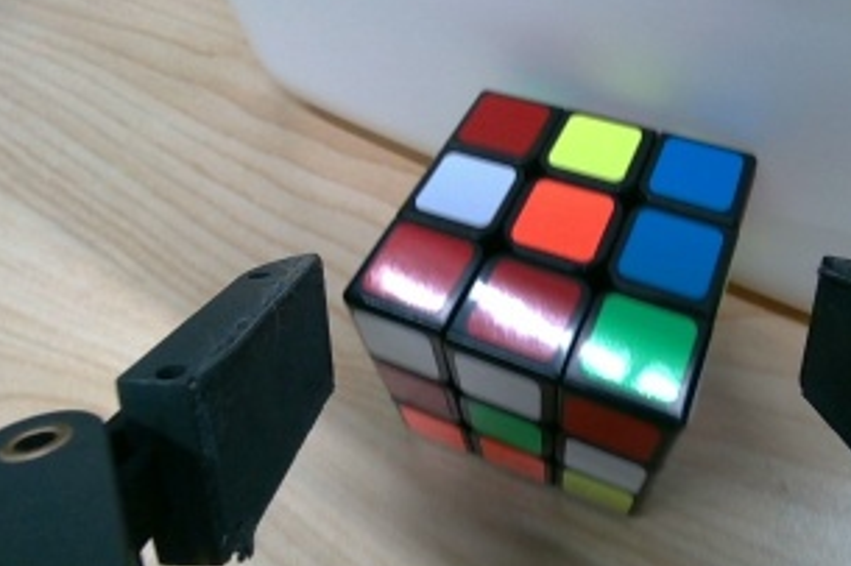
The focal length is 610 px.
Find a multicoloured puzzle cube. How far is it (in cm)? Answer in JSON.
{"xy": [537, 288], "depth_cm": 9.7}
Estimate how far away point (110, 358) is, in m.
0.157
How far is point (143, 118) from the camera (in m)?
0.211
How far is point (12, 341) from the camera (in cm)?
16.2
